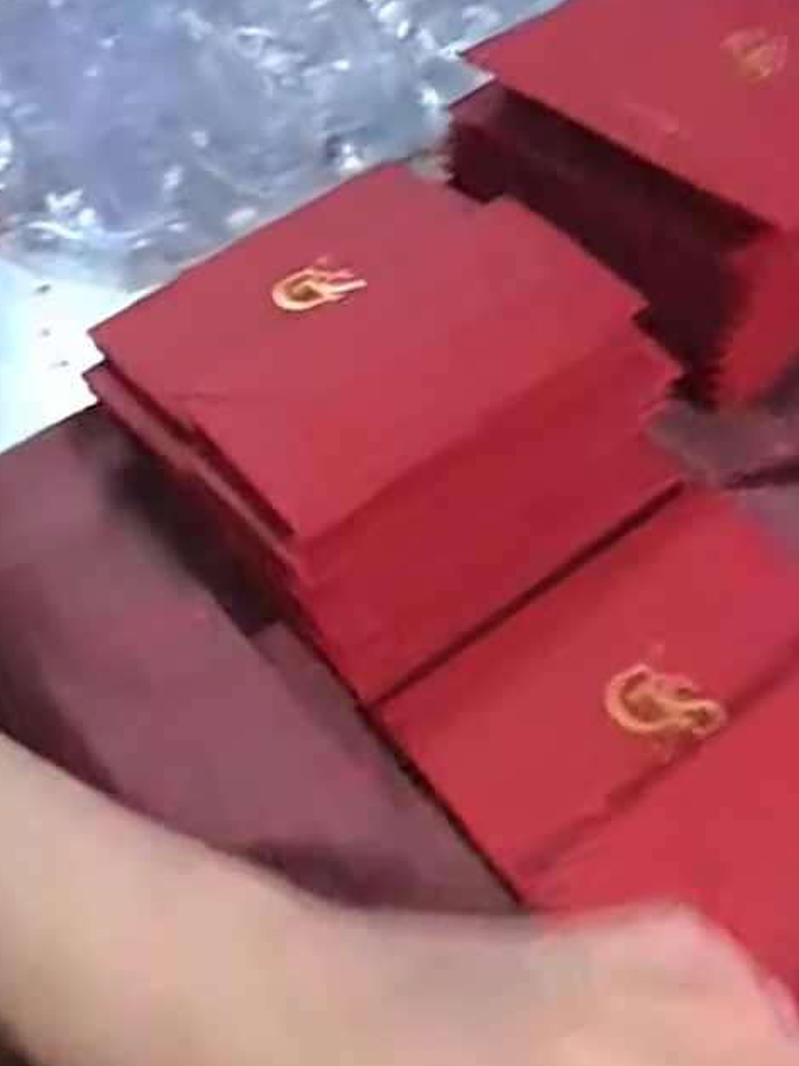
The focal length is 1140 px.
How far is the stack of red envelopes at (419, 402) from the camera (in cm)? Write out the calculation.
Endpoints: (220, 526), (592, 255)
Real span ≈ 15.7 cm
Span in pixels = √((592 − 220)² + (526 − 255)²) = 460 px
Depth = focal length × real span / span in pixels = 1140 × 15.7 / 460 = 38.9 cm
